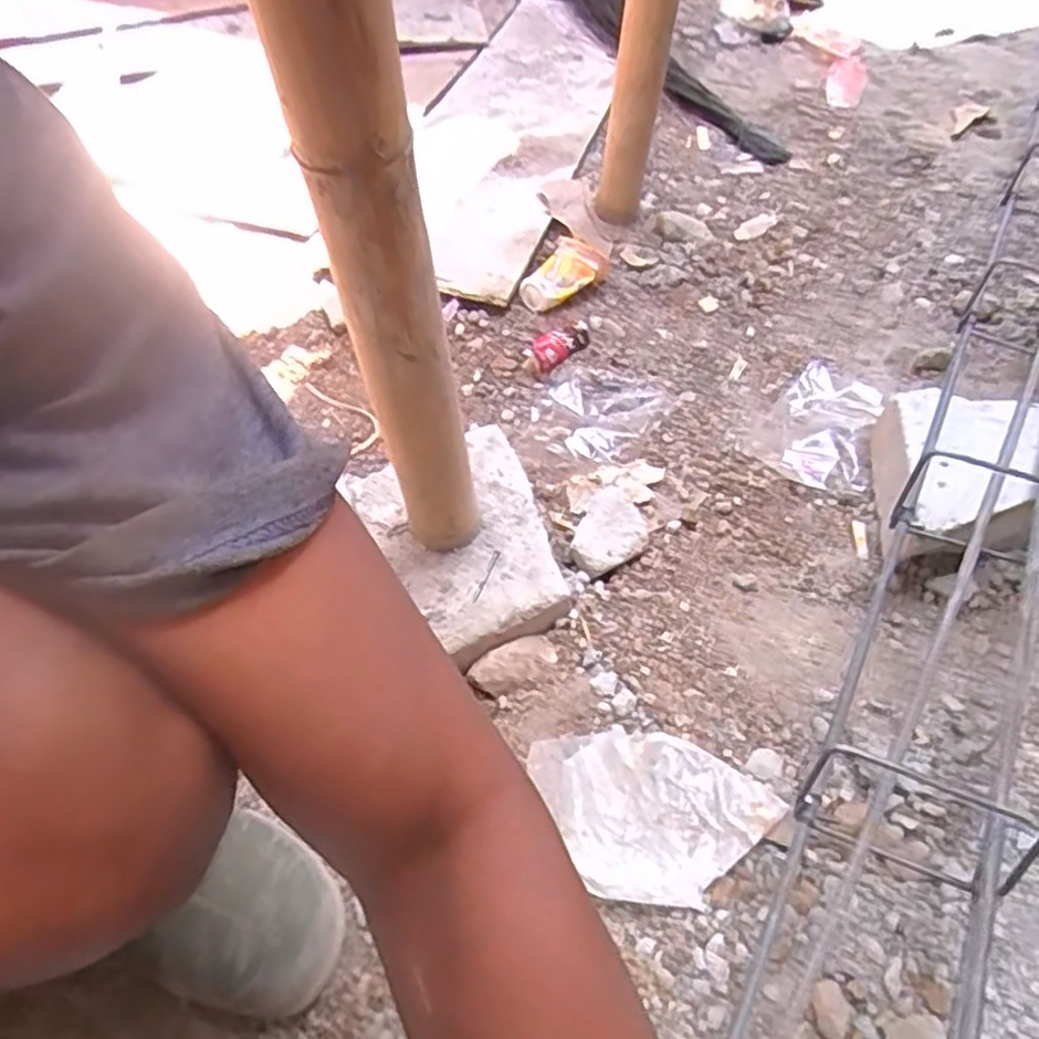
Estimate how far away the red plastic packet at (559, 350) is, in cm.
82.7
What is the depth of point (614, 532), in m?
0.662
